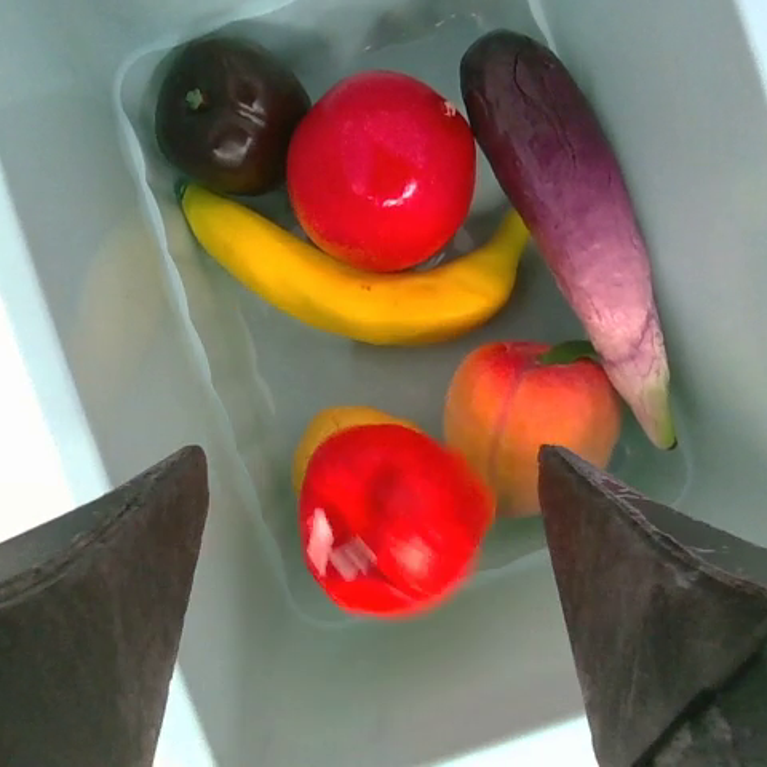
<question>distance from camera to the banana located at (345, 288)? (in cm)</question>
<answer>The depth is 26.9 cm.</answer>
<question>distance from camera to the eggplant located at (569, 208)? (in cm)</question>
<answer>The depth is 23.4 cm.</answer>
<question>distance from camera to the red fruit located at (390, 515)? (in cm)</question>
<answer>The depth is 19.8 cm.</answer>
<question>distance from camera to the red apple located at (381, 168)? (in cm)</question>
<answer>The depth is 23.6 cm.</answer>
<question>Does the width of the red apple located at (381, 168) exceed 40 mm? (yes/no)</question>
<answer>Yes</answer>
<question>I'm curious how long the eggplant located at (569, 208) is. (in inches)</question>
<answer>Approximately 5.9 in.</answer>
